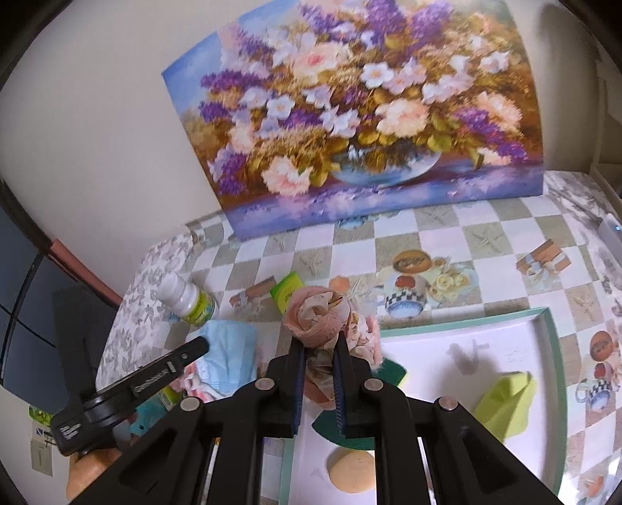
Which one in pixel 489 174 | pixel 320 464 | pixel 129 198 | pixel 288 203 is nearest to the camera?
pixel 320 464

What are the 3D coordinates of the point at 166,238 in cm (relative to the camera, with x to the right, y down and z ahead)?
(-47.7, -5.5, 70.2)

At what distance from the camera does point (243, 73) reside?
29.4 centimetres

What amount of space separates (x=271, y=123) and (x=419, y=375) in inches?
15.46

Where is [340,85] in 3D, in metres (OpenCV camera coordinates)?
(0.040, -0.237, 0.283)

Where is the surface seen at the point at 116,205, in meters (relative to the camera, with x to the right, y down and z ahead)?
(-0.660, -0.178, 0.626)

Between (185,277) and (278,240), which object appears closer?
(278,240)

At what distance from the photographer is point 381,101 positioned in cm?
28.3

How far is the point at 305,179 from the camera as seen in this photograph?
38.2 centimetres

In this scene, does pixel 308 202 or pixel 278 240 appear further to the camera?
pixel 278 240

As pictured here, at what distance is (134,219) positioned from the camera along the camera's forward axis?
0.66 metres

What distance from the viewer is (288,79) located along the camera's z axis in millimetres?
291

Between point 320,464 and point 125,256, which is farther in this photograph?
point 125,256

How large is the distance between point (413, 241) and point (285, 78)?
306 millimetres

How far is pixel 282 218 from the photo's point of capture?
435 millimetres

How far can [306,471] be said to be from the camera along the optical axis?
18.5cm

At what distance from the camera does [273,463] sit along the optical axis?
20.4 centimetres

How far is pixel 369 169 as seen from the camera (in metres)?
0.35

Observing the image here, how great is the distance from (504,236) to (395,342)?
0.22 metres

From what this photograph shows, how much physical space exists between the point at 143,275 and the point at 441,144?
2.679 feet

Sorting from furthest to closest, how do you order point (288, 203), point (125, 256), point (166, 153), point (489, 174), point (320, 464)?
point (125, 256)
point (166, 153)
point (288, 203)
point (489, 174)
point (320, 464)

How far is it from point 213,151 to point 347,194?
247mm

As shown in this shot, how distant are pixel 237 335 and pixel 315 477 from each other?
185 mm
